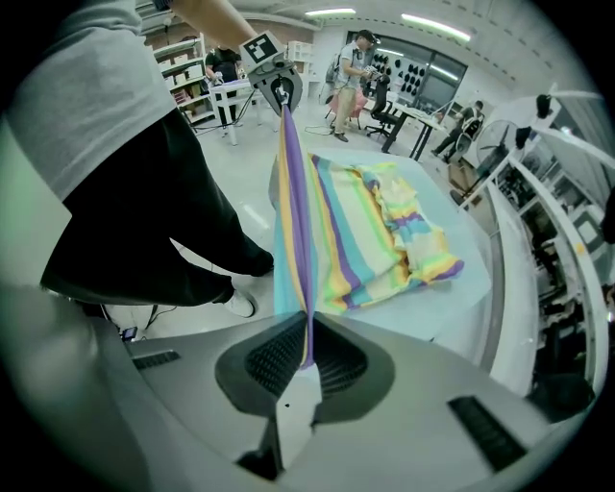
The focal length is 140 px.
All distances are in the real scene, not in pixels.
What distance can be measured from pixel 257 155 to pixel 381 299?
1926 mm

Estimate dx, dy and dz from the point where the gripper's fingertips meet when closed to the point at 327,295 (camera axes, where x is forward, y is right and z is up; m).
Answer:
(0.127, 0.036, -0.035)

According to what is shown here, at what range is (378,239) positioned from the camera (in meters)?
0.298

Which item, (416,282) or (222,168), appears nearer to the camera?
(416,282)

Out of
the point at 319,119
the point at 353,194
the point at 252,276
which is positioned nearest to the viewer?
the point at 353,194

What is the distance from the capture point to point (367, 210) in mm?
335

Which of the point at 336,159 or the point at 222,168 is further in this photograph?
the point at 222,168

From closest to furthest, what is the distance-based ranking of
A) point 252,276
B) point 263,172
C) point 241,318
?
point 241,318 → point 252,276 → point 263,172

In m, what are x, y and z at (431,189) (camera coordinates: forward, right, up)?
(0.438, 0.466, 0.203)

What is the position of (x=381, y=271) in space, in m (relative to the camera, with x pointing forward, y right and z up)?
(0.256, 0.137, -0.054)

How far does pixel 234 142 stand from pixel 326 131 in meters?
1.466

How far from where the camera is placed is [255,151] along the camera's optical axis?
160.1 centimetres

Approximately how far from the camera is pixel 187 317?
0.723 meters

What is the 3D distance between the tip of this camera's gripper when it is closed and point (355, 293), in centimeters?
16.4

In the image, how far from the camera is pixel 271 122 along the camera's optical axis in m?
2.100

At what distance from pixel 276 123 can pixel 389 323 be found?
265.9cm

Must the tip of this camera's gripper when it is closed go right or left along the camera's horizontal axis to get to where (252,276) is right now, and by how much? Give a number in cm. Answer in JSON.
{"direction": "left", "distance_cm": 36.3}

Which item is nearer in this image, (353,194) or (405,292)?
(405,292)

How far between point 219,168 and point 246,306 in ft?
5.055

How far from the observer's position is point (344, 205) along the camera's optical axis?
33.6 centimetres

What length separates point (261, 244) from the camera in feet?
3.351

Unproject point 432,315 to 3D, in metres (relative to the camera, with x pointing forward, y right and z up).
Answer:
(0.224, 0.251, -0.148)

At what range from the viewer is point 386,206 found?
0.334 m

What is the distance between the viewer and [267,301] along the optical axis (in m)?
0.828

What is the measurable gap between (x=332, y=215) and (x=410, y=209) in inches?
8.00

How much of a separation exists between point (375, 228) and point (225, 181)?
1552 millimetres

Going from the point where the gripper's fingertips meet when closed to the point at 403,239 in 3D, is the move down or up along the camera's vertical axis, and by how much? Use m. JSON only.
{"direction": "up", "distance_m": 0.060}
